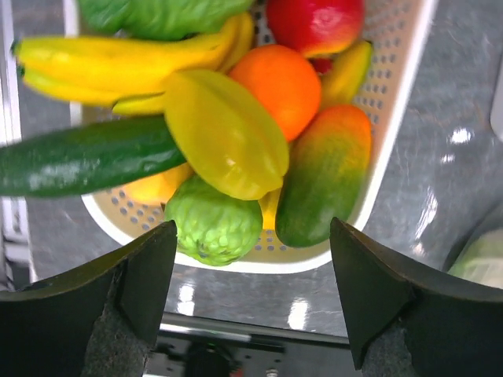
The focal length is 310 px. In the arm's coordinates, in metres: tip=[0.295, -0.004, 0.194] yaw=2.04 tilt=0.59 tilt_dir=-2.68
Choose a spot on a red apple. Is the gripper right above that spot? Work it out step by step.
Red apple: at (317, 27)
Spot straight below the gripper: (253, 194)
Offset right in the image ≈ 0.047 m
Offset up in the image ≈ 0.110 m
Image right, in the arm's axes = (cos(yaw), sin(yaw)) = (cos(2.04), sin(2.04)) = (-0.452, 0.892)
Image up, in the arm's axes = (-sin(yaw), cos(yaw)) = (-0.892, -0.452)
Move = offset right * image right + offset up * image up = 0.047 * (-0.452, 0.892) + 0.110 * (-0.892, -0.452) = (-0.119, -0.008) m
Target = tip + move = (0.295, -0.004) + (-0.119, -0.008) = (0.176, -0.012) m
Length of the move = sqrt((-0.119)^2 + (-0.008)^2) = 0.119 m
Lined up (within 0.02 m)? 0.119 >= 0.02, so no
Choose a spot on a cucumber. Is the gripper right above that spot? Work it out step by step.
Cucumber: at (93, 157)
Spot straight below the gripper: (253, 194)
Offset right in the image ≈ -0.107 m
Offset up in the image ≈ 0.024 m
Image right, in the arm's axes = (cos(yaw), sin(yaw)) = (cos(2.04), sin(2.04)) = (-0.452, 0.892)
Image up, in the arm's axes = (-sin(yaw), cos(yaw)) = (-0.892, -0.452)
Move = offset right * image right + offset up * image up = -0.107 * (-0.452, 0.892) + 0.024 * (-0.892, -0.452) = (0.027, -0.106) m
Target = tip + move = (0.295, -0.004) + (0.027, -0.106) = (0.322, -0.110) m
Length of the move = sqrt(0.027^2 + (-0.106)^2) = 0.109 m
Lined up (within 0.02 m)? 0.109 >= 0.02, so no
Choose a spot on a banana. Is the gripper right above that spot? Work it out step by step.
Banana: at (131, 67)
Spot straight below the gripper: (253, 194)
Offset right in the image ≈ -0.070 m
Offset up in the image ≈ 0.078 m
Image right, in the arm's axes = (cos(yaw), sin(yaw)) = (cos(2.04), sin(2.04)) = (-0.452, 0.892)
Image up, in the arm's axes = (-sin(yaw), cos(yaw)) = (-0.892, -0.452)
Move = offset right * image right + offset up * image up = -0.070 * (-0.452, 0.892) + 0.078 * (-0.892, -0.452) = (-0.038, -0.098) m
Target = tip + move = (0.295, -0.004) + (-0.038, -0.098) = (0.257, -0.102) m
Length of the move = sqrt((-0.038)^2 + (-0.098)^2) = 0.105 m
Lined up (within 0.02 m)? 0.105 >= 0.02, so no
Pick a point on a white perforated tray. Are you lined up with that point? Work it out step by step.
White perforated tray: at (397, 23)
Spot straight below the gripper: (253, 194)
Offset right in the image ≈ 0.108 m
Offset up in the image ≈ 0.113 m
Image right, in the arm's axes = (cos(yaw), sin(yaw)) = (cos(2.04), sin(2.04)) = (-0.452, 0.892)
Image up, in the arm's axes = (-sin(yaw), cos(yaw)) = (-0.892, -0.452)
Move = offset right * image right + offset up * image up = 0.108 * (-0.452, 0.892) + 0.113 * (-0.892, -0.452) = (-0.150, 0.045) m
Target = tip + move = (0.295, -0.004) + (-0.150, 0.045) = (0.145, 0.041) m
Length of the move = sqrt((-0.150)^2 + 0.045^2) = 0.157 m
Lined up (within 0.02 m)? 0.157 >= 0.02, so no
